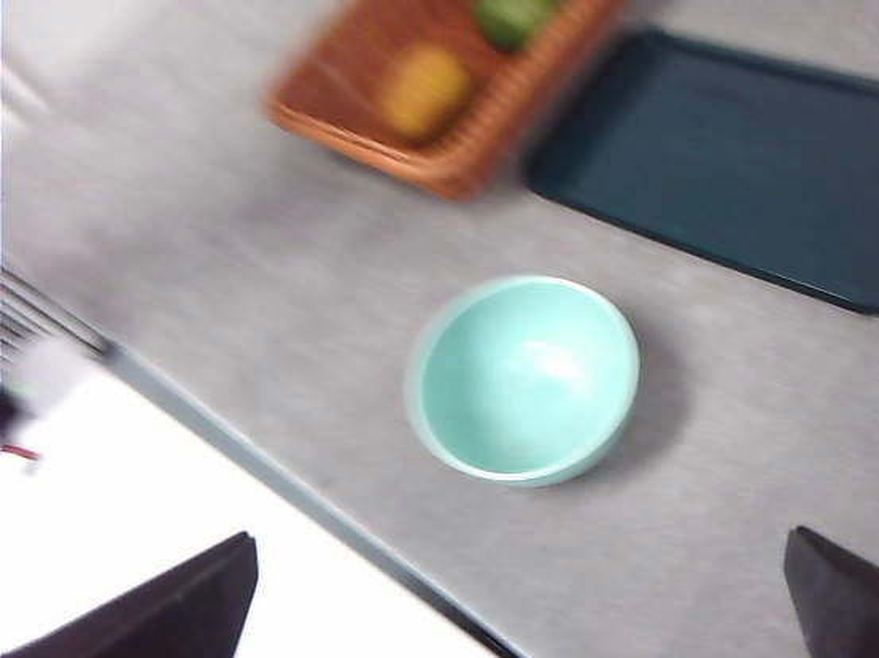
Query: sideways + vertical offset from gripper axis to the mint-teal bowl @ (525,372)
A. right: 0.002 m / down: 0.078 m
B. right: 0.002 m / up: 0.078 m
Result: A.
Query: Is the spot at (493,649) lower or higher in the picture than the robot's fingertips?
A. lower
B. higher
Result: A.
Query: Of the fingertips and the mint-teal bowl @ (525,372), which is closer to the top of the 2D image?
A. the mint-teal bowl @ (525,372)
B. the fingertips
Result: A.
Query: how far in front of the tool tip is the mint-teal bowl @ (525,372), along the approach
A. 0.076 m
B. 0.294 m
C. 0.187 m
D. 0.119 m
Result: B.
